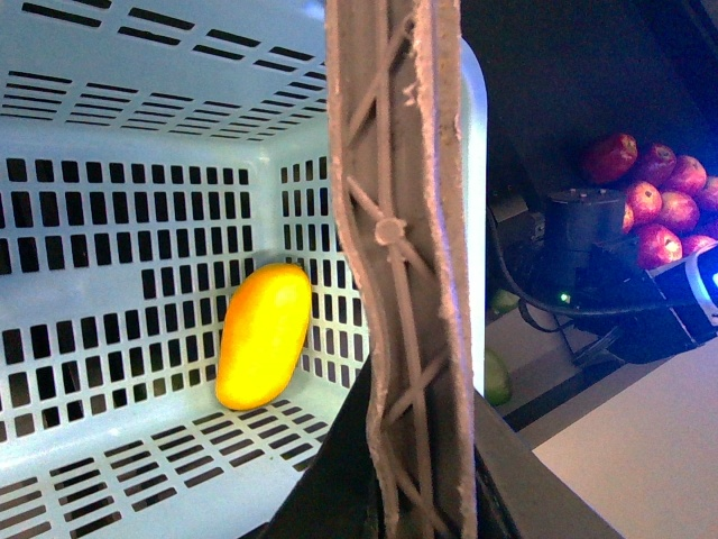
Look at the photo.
What's the camera depth reading for the spot at column 27, row 213?
approximately 10.4 inches
In this image, which is closer: the spot at column 476, row 401 or the mango at pixel column 264, row 336?
the spot at column 476, row 401
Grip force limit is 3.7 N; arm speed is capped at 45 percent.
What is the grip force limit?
3.7 N
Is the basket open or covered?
The basket is open at the top.
what's the real distance the spot at column 390, row 130 to the mango at pixel column 264, row 336
approximately 10.6 inches
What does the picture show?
A ribbed gripper finger is seen in front of a white slotted basket holding a yellow fruit, with more fruit and some dark equipment to the right.
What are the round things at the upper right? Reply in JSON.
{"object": "red fruits"}
depth of the spot at column 175, row 176
approximately 12.5 inches
